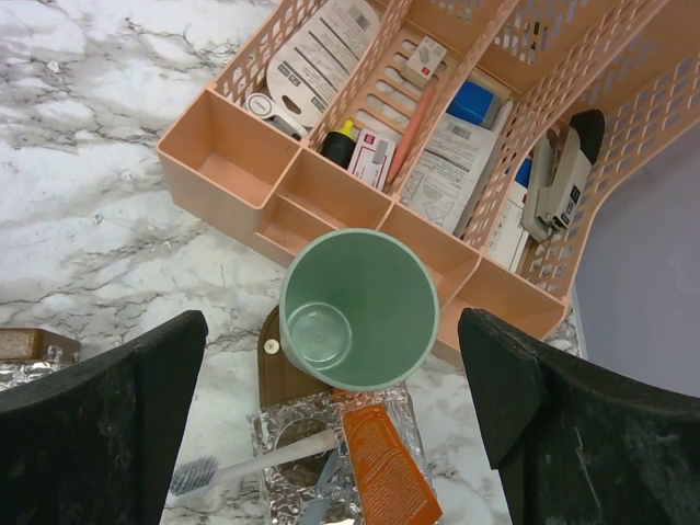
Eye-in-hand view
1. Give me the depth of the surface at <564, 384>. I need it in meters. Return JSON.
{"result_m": 0.081}
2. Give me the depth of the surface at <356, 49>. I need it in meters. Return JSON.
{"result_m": 0.447}
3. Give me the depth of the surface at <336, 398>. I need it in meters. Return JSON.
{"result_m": 0.258}
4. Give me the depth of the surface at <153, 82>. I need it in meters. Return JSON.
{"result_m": 0.400}
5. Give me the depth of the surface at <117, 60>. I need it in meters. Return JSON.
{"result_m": 0.397}
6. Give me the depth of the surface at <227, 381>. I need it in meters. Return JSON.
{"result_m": 0.343}
